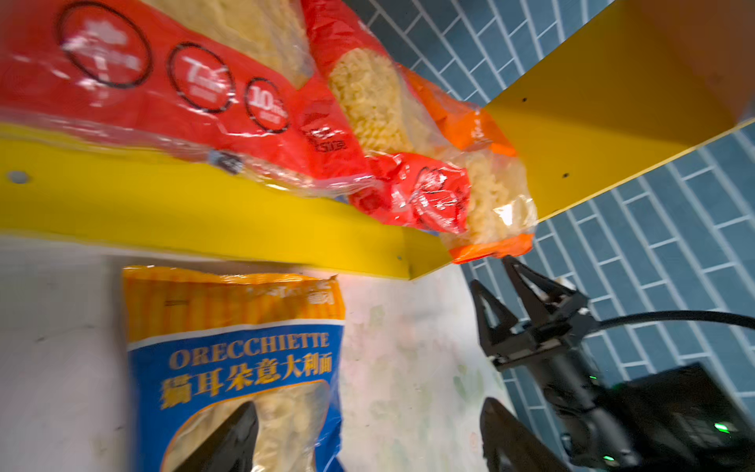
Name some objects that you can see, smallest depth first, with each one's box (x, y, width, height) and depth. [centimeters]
1. red noodle bag: [0, 0, 373, 195]; 11.7 cm
2. yellow shelf: [486, 0, 269, 219]; 30.5 cm
3. orange noodle bag: [402, 67, 135, 197]; 31.2 cm

